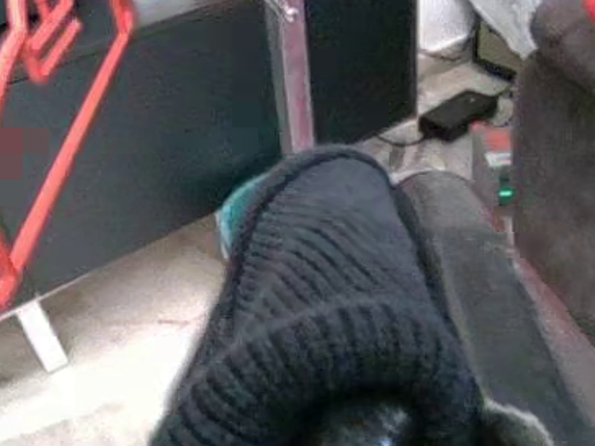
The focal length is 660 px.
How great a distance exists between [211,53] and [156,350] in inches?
20.50

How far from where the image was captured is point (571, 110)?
33.53 inches

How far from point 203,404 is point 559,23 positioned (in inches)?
32.78

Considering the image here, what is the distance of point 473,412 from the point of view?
0.216ft

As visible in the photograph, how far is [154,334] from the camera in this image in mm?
1179

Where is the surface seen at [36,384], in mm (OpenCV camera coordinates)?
(-440, 273, 1116)

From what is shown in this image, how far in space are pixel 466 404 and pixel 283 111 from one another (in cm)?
47.0

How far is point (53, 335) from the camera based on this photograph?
110.2 centimetres

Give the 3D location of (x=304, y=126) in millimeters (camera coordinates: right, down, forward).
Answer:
(6, -77, 530)

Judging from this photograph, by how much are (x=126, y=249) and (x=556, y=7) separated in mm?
677

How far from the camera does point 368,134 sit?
3.978ft

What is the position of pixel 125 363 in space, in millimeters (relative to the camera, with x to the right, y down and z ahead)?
(-293, 239, 1131)

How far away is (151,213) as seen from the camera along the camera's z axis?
39.56 inches

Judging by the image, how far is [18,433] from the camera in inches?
40.98

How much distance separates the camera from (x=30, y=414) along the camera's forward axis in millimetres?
1067

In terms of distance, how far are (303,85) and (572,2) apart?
444 mm

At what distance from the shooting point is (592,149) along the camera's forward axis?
2.791 feet
